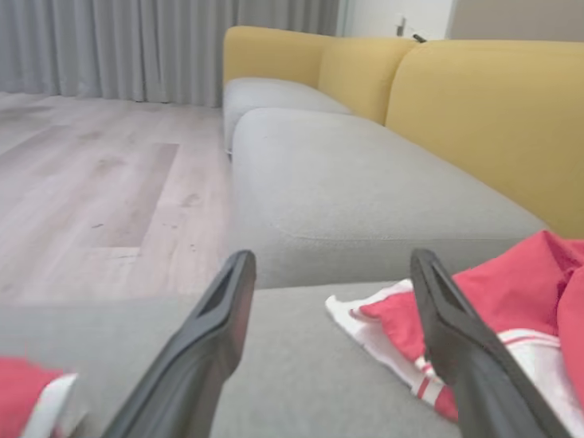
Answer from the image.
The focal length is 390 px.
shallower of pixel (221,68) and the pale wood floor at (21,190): pale wood floor at (21,190)
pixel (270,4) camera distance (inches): 127
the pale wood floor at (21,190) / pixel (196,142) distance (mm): 996
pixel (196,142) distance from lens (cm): 229
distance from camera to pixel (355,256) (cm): 56
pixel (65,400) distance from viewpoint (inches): 7
